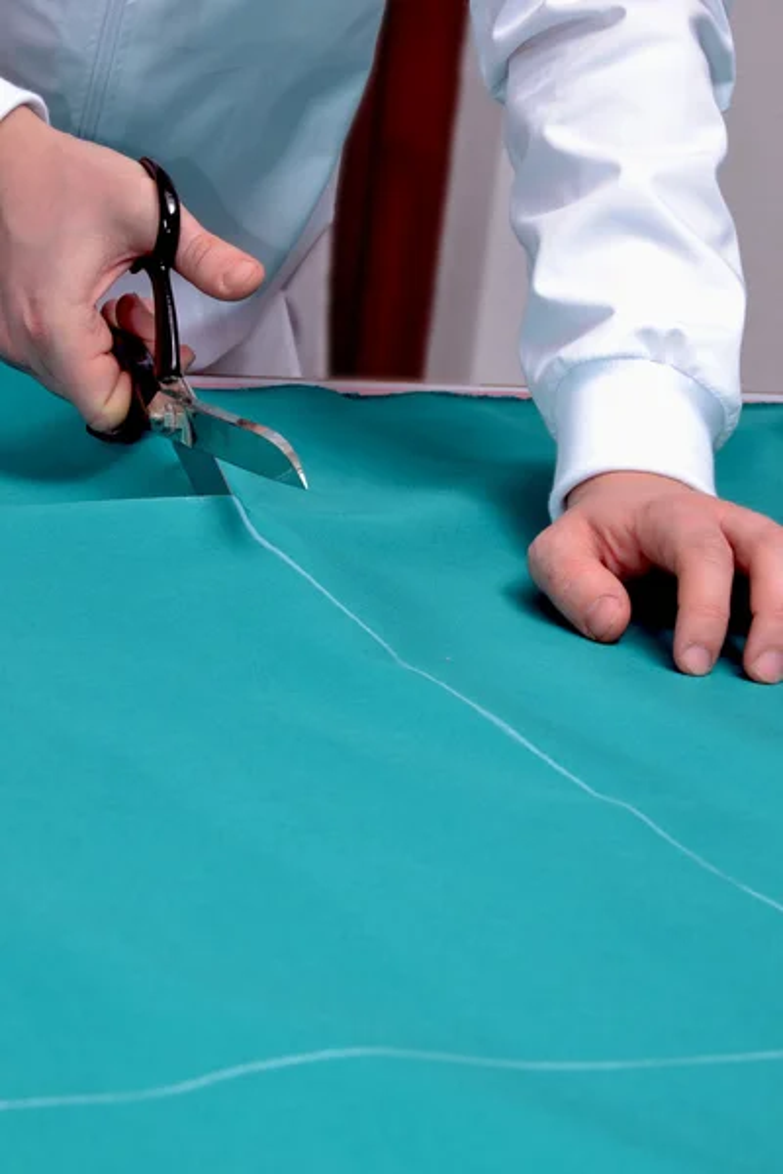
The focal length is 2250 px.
Measured in 3D, the distance from the black scissors handle at column 163, row 317 to the scissors blade at column 235, row 449 is 10 cm.
Going straight from the scissors at column 175, row 390 to the sleeve cuff at column 633, row 425 covers 24 cm.
The physical length of the sleeve cuff at column 633, row 425 comes to roughly 9 cm.
Tip to tip, the black scissors handle at column 163, row 317 measures about 14 cm.
